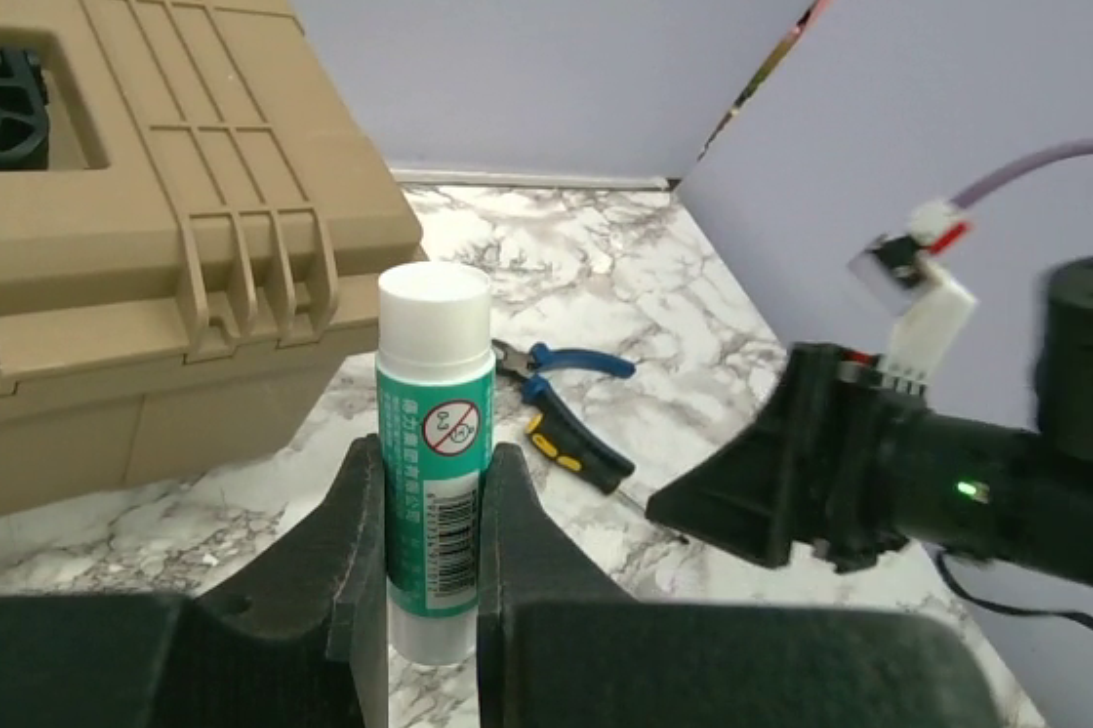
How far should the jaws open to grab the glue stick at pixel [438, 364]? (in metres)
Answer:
I'd put it at 0.017 metres.
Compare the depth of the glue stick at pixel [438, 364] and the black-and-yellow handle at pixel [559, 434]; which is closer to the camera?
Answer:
The glue stick is closer.
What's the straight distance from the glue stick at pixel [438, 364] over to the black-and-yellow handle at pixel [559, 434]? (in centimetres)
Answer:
Just about 47.5 centimetres.
